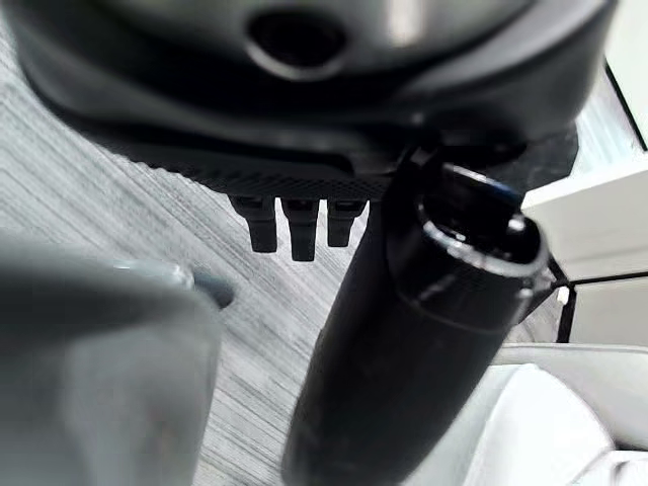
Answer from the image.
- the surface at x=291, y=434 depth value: 10 cm.
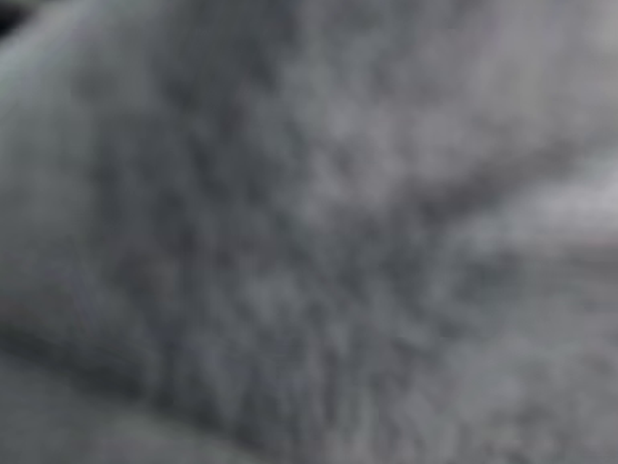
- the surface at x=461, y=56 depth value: 8 cm.
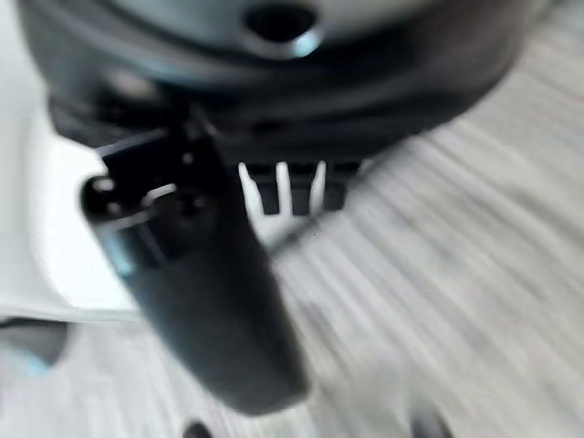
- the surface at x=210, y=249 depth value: 6 cm.
